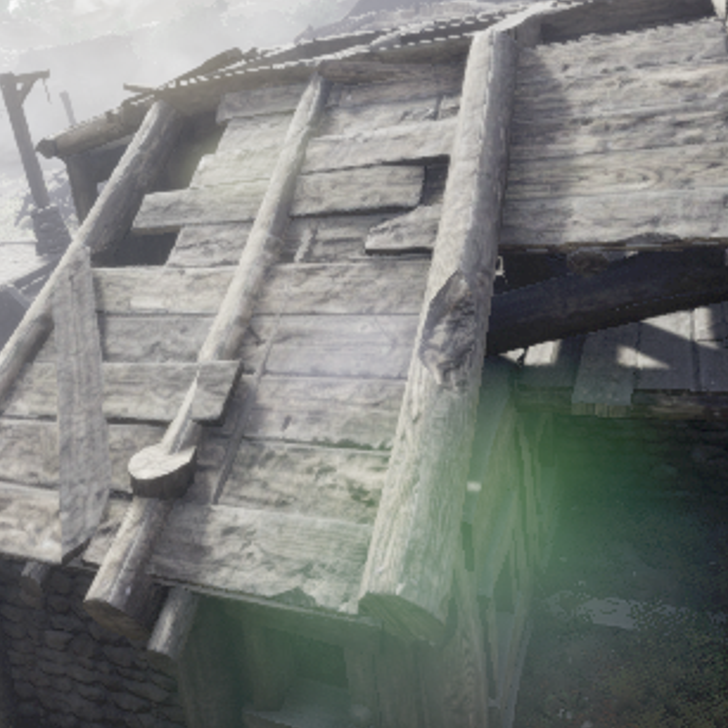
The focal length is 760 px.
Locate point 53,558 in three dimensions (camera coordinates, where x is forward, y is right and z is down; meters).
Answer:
(6.18, -2.51, 1.52)

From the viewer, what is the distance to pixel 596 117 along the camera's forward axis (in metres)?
7.15

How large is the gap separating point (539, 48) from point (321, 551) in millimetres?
5725

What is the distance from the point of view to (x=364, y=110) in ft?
27.4

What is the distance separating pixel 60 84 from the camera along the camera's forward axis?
6525cm

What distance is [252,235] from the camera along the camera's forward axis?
7.60 metres

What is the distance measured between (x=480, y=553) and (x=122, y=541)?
284 centimetres

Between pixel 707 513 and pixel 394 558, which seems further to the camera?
pixel 707 513

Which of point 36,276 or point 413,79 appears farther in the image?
point 36,276

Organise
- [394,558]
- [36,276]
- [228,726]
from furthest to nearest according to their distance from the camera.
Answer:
[36,276], [228,726], [394,558]

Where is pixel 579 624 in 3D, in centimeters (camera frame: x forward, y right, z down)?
(849, 214, 257)

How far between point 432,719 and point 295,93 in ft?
21.8

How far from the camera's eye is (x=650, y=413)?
7.19 meters

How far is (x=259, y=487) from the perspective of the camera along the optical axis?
19.7 feet

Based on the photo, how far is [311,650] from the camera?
8.62 metres

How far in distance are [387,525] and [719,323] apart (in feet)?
15.1

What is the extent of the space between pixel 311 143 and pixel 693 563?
6.16 meters

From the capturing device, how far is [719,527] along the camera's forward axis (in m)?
9.52

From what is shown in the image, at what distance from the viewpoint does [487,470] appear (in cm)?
638

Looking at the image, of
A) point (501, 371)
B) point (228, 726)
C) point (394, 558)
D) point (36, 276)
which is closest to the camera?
point (394, 558)

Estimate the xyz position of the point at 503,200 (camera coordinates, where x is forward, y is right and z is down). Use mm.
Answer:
(6838, 1238, -1506)

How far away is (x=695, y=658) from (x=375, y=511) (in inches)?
155
